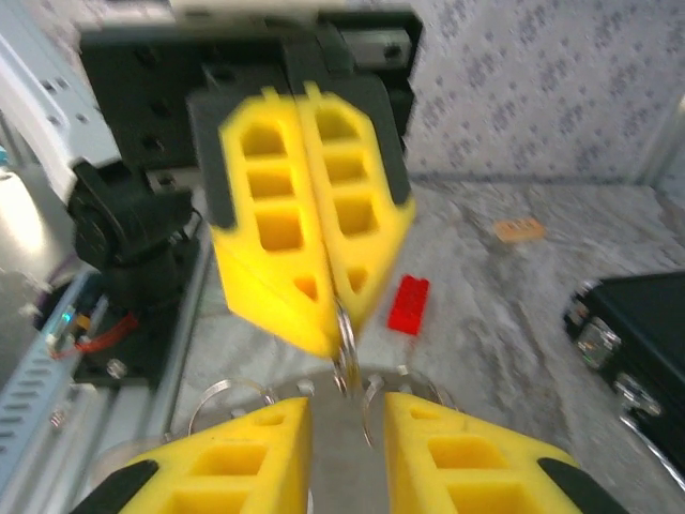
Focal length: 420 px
How far back from the lens is the surface at <253, 383>?
Options: 59.7 cm | 34.8 cm
-> 34.8 cm
I'd like the distance from the camera to the surface at <60, 459>.
Options: 75.7 cm | 46.8 cm | 122.5 cm | 28.9 cm
-> 28.9 cm
Camera-to-surface at <571, 102> range?
Options: 39.6 cm | 65.6 cm
-> 65.6 cm
What depth does the camera see the surface at <575, 330> at?
Options: 39.2 cm | 22.4 cm
-> 39.2 cm
